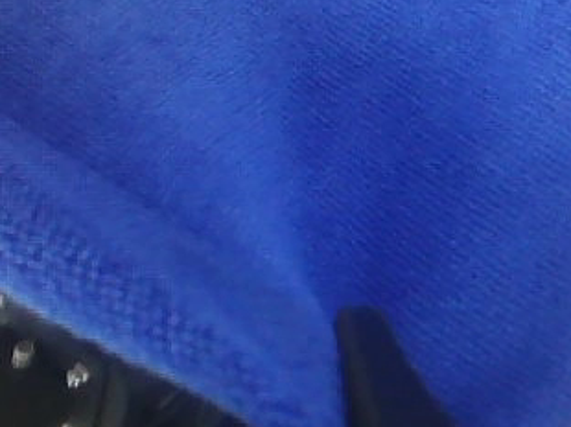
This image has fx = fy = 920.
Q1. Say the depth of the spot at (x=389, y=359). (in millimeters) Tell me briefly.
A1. Close to 104 mm.

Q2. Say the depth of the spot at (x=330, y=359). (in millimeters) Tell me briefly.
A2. Close to 105 mm.

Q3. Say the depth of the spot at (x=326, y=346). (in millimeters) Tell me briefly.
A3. Close to 108 mm.

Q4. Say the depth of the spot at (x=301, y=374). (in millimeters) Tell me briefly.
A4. Close to 100 mm.

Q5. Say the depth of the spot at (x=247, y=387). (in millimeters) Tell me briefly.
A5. Close to 94 mm.

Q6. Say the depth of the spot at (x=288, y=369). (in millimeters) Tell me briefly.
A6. Close to 101 mm.

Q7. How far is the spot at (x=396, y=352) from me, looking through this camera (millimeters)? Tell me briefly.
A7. Around 106 mm.

